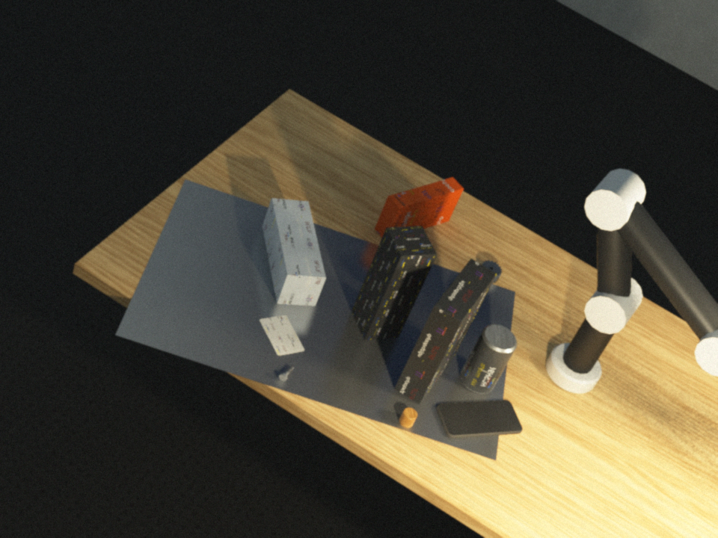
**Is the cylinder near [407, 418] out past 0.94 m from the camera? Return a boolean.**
True

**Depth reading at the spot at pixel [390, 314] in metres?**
2.28 m

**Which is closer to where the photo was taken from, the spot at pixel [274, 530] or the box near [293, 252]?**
The box near [293, 252]

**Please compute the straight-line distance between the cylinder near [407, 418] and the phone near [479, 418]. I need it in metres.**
0.15 m

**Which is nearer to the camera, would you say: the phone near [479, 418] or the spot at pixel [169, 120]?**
The phone near [479, 418]

